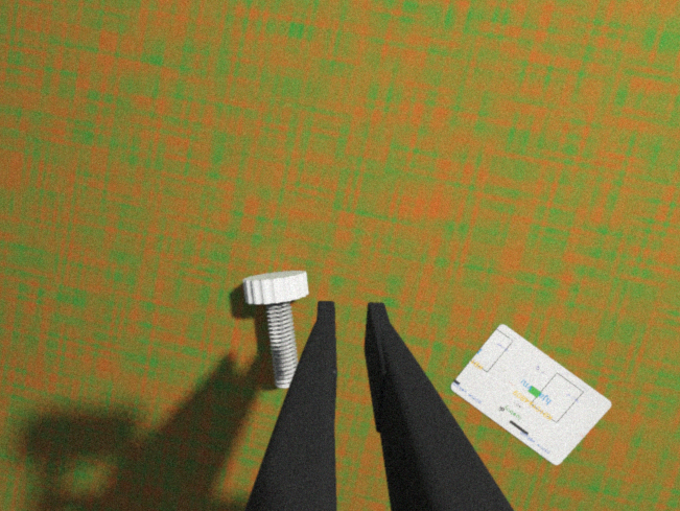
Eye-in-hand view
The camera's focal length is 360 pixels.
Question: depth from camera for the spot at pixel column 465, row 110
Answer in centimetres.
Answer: That's 22.6 centimetres.

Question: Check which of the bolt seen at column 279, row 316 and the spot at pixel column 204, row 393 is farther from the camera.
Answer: Probably the spot at pixel column 204, row 393.

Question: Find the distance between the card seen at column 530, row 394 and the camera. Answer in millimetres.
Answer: Somewhere near 237 millimetres.

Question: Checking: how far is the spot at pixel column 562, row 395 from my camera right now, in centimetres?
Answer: 23.6 centimetres.

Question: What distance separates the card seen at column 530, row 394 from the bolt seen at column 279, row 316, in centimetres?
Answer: ~16.8 centimetres

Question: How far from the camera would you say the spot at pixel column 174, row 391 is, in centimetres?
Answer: Depth: 25.1 centimetres.

